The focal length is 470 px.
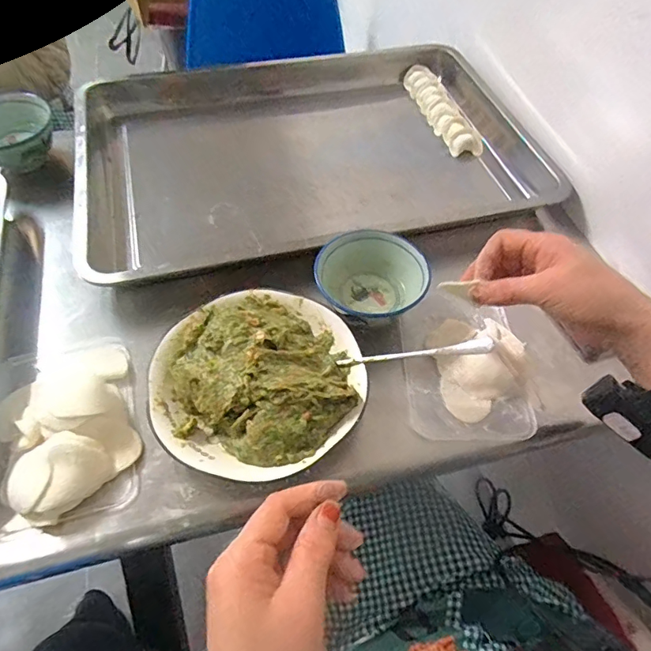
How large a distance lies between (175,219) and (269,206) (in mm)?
124

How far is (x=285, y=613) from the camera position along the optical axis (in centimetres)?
24.3

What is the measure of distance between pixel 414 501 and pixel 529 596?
153 millimetres

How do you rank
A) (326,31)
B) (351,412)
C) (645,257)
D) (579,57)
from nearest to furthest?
(351,412)
(645,257)
(579,57)
(326,31)

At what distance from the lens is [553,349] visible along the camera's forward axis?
0.50 m

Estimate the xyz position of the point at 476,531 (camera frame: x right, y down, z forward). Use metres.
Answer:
(0.181, 0.248, 0.569)

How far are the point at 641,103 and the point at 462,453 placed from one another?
428mm

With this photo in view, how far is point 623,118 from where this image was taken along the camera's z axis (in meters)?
0.54

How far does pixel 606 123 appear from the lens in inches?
22.09

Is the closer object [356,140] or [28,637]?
[356,140]

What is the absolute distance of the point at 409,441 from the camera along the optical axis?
0.44m

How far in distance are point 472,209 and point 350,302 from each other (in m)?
0.24

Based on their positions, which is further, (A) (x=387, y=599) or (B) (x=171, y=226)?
(B) (x=171, y=226)

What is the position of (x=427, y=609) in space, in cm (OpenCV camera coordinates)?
(10.4, 29.2, 48.5)

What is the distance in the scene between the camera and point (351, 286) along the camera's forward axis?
52.2 cm

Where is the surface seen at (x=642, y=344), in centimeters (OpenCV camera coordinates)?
(23.4, 1.4, 34.7)

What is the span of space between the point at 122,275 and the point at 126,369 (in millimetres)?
101

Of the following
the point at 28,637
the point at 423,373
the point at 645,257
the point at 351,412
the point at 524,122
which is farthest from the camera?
the point at 28,637

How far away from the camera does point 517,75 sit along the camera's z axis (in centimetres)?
71.1

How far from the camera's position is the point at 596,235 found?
23.54 inches

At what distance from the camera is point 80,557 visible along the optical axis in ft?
1.26

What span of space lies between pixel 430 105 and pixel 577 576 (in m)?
0.72

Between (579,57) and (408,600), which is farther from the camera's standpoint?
(579,57)
